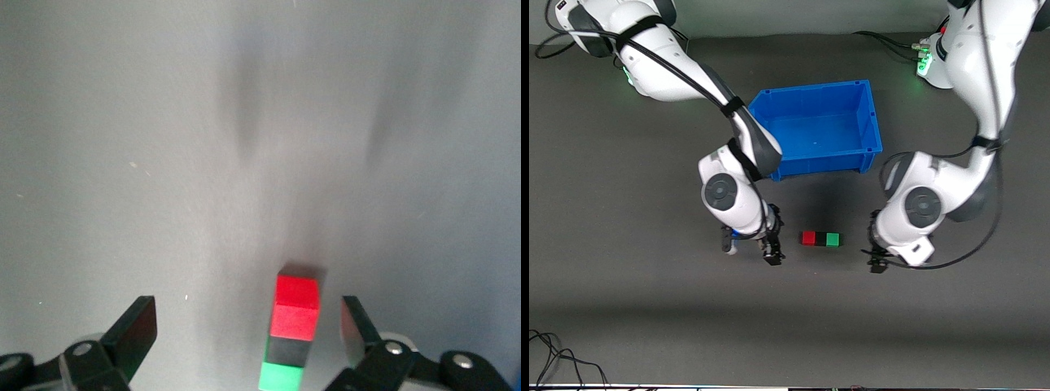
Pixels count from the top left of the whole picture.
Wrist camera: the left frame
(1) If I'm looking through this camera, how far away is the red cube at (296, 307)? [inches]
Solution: 9.4 inches
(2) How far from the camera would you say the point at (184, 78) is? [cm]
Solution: 21.8 centimeters
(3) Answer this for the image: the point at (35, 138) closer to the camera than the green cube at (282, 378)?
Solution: Yes
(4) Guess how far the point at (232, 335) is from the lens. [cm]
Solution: 30.1 centimeters
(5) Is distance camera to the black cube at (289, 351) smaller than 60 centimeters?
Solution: Yes
